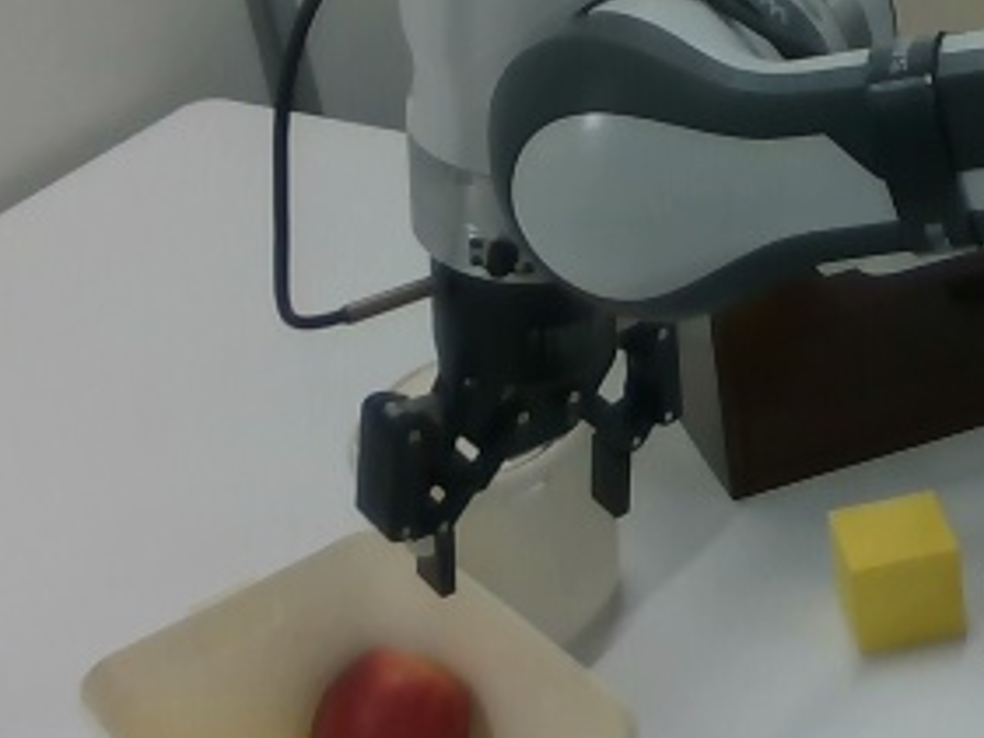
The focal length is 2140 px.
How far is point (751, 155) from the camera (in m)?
0.64
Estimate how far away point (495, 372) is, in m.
0.84
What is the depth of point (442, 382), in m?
0.86
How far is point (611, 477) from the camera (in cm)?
95.0
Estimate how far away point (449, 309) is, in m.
0.83
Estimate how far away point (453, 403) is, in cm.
85.5
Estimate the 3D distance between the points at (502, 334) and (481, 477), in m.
0.08
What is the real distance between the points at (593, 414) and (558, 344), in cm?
7.2
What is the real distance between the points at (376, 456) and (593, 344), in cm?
9.9
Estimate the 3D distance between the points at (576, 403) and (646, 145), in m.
0.26
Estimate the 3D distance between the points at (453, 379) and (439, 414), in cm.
1.7
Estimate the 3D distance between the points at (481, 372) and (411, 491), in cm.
6.0
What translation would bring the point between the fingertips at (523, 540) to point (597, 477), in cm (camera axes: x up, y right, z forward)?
2.7, 3.1, 1.9
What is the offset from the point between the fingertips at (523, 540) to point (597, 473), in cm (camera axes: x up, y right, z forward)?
2.8, 3.1, 1.8
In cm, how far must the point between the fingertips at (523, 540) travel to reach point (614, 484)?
4.7
